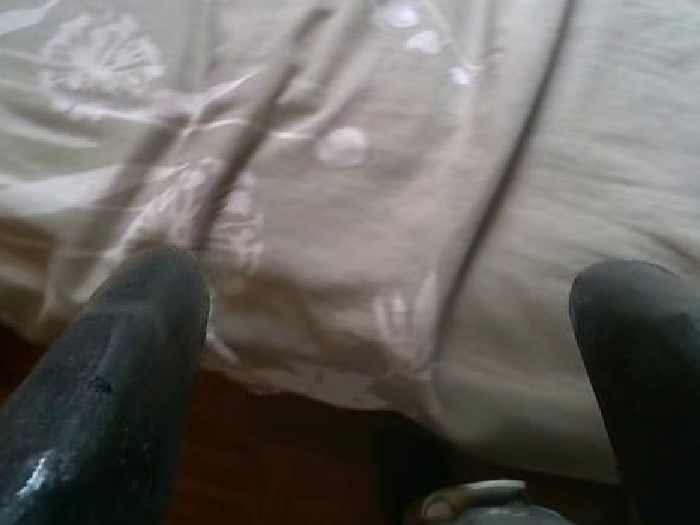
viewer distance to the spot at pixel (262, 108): 0.283 metres
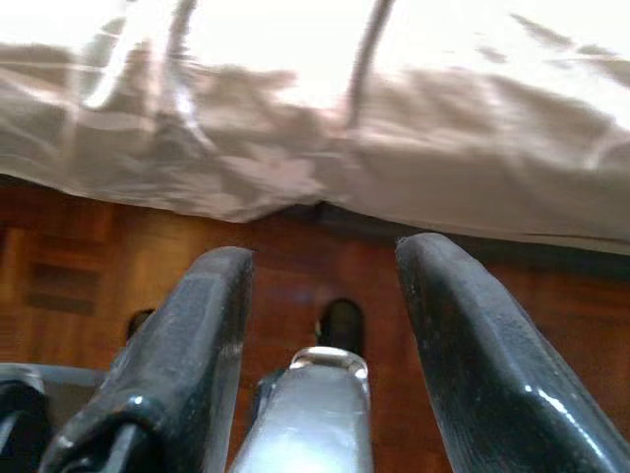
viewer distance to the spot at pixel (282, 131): 0.278 metres
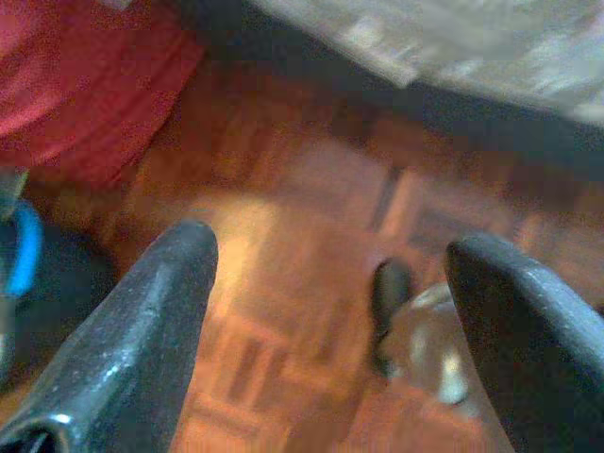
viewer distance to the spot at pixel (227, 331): 0.694 metres
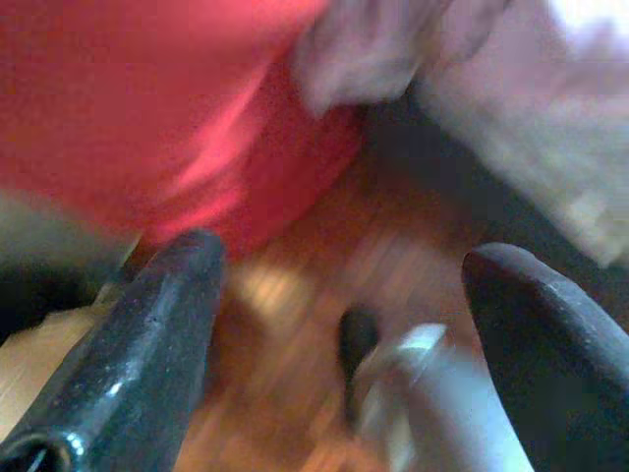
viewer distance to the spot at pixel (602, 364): 0.058 metres
